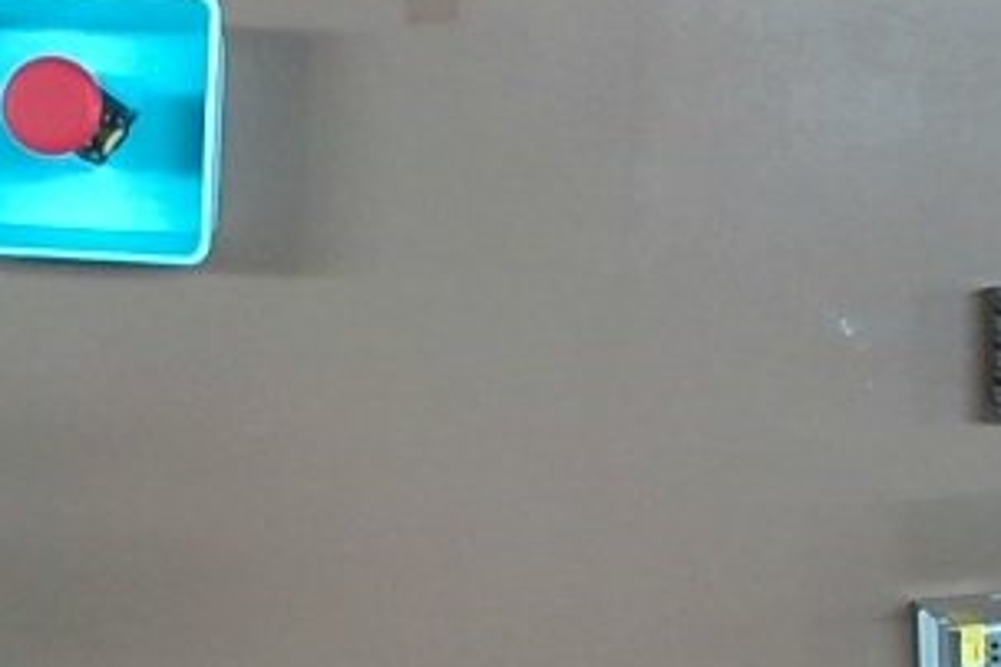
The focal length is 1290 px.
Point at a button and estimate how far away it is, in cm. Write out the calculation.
Position in the image: (51, 104)
Edges: (27, 147), (94, 80)
Apparent span = √((94 − 27)² + (147 − 80)²) = 95 px
Actual span ≈ 3.8 cm
Distance from the camera = focal length × actual span / apparent span = 1290 × 3.8 / 95 = 51.6 cm
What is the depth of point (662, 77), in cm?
58.0
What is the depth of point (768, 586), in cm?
59.9
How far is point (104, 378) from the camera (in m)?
0.587
